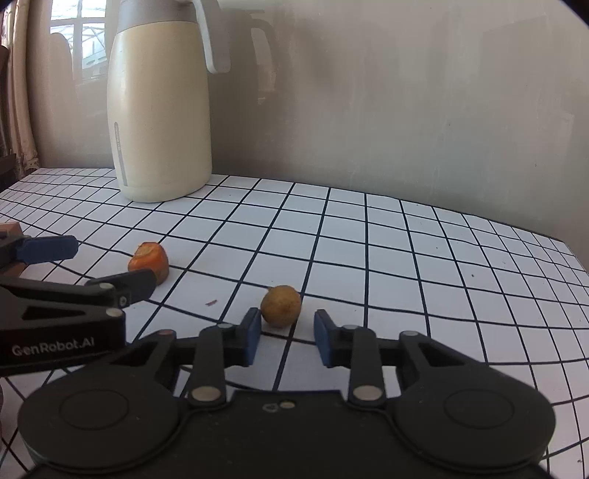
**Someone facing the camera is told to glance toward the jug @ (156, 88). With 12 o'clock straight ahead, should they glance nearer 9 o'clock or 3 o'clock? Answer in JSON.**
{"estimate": "3 o'clock"}

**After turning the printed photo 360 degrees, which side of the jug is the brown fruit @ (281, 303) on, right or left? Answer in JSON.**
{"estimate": "right"}

